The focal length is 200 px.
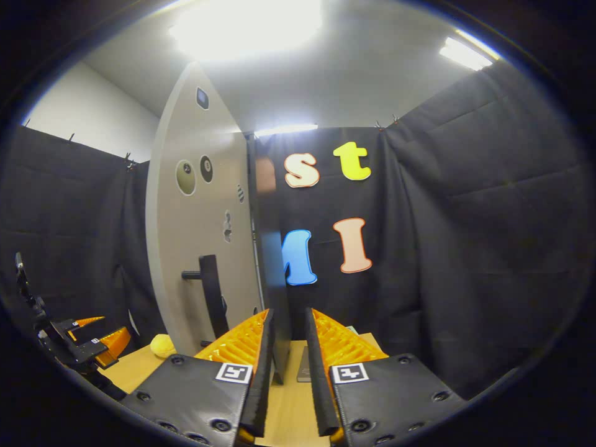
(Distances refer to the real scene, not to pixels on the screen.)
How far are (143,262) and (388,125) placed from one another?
5.767ft

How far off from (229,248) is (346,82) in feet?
5.89

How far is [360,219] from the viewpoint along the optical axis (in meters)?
0.91

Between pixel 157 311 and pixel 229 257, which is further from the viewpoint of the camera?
pixel 157 311

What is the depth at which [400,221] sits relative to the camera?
0.87m

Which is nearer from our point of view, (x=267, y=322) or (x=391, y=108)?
(x=267, y=322)

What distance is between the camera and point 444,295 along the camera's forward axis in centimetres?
60.0

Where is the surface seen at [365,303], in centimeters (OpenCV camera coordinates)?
(33.2, 43.4, 85.1)

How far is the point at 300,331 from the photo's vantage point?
2.723ft

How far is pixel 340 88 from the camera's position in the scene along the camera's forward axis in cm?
133.3

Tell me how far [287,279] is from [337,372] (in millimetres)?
840

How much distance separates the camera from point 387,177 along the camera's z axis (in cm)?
93.2

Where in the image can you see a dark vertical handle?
[210, 295]

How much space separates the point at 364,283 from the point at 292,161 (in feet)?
2.50

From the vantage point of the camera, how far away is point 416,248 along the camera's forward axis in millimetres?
789

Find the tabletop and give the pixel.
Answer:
(140, 370)

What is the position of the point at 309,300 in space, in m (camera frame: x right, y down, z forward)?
(0.056, 0.402, 0.856)

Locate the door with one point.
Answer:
[196, 236]

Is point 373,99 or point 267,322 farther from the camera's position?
point 373,99

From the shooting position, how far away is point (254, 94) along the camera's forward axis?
1.50 meters
